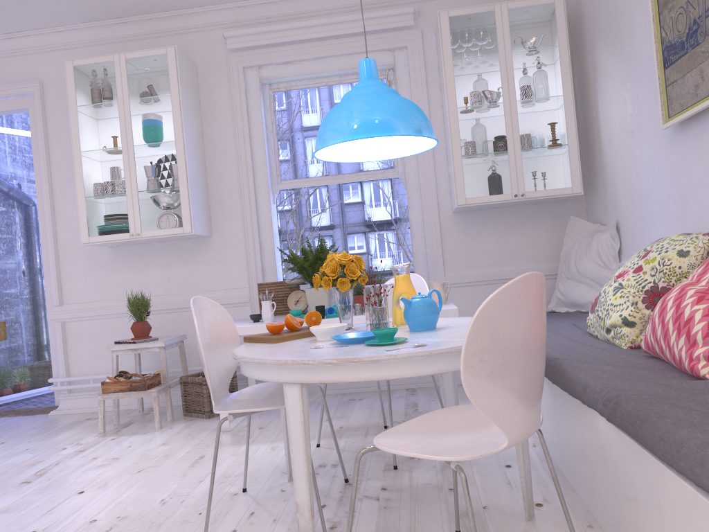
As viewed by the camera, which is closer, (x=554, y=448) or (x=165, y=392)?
(x=554, y=448)

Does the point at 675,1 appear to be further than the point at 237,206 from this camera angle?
No

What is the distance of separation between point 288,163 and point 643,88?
2.53 metres

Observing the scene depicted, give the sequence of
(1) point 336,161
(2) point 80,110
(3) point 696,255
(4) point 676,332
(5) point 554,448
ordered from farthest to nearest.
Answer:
(2) point 80,110
(1) point 336,161
(5) point 554,448
(3) point 696,255
(4) point 676,332

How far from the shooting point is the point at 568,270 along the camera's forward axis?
4.07 meters

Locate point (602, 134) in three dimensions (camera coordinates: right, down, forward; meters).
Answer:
(1.57, -0.83, 3.88)

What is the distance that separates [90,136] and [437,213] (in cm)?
251

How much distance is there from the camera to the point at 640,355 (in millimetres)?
2220

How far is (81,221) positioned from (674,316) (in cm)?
381

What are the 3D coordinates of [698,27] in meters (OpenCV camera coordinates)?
(1.35, -0.94, 2.41)

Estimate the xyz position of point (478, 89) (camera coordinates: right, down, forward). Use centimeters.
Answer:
(81, -116, 404)

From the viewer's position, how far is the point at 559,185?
13.1 ft

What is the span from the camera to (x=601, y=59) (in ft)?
12.3

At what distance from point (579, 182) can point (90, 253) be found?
3.59 metres

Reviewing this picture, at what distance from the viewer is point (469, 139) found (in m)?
4.05

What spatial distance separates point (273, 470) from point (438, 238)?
2212 mm

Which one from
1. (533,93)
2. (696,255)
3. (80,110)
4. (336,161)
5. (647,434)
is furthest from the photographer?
(80,110)

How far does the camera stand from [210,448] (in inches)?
130

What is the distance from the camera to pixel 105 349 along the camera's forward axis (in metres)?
4.70

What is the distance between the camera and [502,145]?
13.2ft

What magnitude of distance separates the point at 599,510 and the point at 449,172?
2839mm

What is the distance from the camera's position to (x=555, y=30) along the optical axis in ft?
13.1

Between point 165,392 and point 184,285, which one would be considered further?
point 184,285
